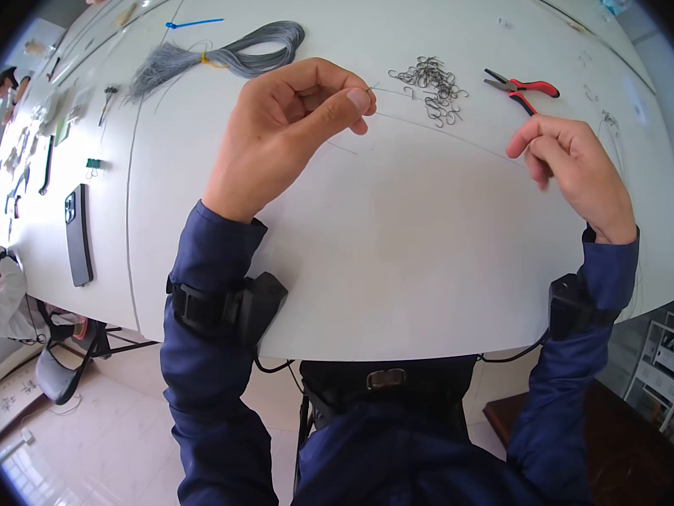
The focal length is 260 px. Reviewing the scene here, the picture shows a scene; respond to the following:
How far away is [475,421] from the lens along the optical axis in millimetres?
978

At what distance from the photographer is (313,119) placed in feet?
0.442

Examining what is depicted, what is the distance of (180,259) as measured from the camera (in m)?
0.167

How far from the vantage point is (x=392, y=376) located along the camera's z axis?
1.218ft

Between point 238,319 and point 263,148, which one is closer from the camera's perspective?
point 263,148

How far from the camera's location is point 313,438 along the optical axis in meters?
0.343

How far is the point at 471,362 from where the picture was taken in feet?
1.342

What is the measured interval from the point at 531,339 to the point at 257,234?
1.035 ft

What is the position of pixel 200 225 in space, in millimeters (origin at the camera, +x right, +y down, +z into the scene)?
(-92, -20, 157)

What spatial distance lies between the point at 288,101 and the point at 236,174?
0.062 metres

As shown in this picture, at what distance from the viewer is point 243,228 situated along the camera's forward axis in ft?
0.591

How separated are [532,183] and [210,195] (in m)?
0.271

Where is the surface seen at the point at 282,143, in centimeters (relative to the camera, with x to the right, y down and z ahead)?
(-3.0, -6.0, 13.1)

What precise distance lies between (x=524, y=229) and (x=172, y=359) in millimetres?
355

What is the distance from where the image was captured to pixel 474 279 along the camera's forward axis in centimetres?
22.0

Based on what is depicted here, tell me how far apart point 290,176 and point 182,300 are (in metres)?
0.127

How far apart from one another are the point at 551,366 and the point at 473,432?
1.127 metres

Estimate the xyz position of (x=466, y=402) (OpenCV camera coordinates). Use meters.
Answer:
(0.657, 0.747, 1.023)

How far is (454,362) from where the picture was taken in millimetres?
407
